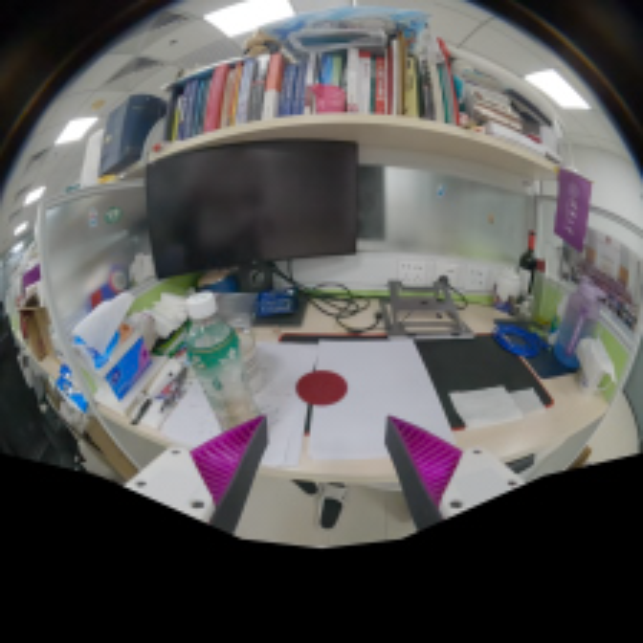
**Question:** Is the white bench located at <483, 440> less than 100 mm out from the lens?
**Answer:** No.

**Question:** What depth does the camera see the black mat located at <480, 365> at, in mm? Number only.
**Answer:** 446

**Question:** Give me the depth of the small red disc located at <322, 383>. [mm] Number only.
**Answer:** 434

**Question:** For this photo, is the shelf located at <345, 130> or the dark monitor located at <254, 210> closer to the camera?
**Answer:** shelf

